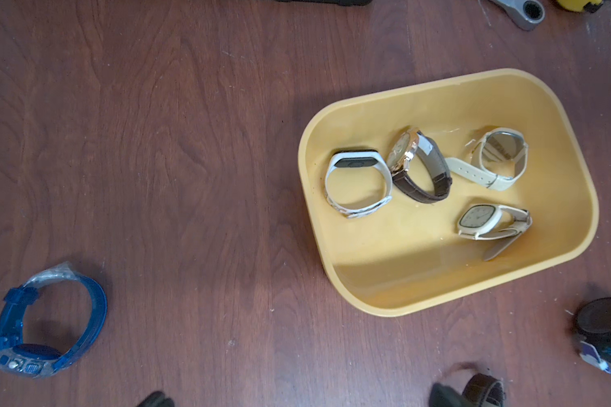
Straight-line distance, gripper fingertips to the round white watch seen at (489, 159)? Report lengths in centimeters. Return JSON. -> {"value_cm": 31.1}
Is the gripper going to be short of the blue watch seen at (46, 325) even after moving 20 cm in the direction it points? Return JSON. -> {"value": false}
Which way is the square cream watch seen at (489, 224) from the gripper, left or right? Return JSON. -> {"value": "right"}
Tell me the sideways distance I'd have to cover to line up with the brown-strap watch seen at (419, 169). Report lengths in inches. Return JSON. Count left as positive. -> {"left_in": -4.8}
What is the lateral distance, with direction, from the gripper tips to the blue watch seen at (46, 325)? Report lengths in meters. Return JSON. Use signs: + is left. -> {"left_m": 0.218}
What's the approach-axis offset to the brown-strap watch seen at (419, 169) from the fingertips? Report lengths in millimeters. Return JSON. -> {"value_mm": 226}
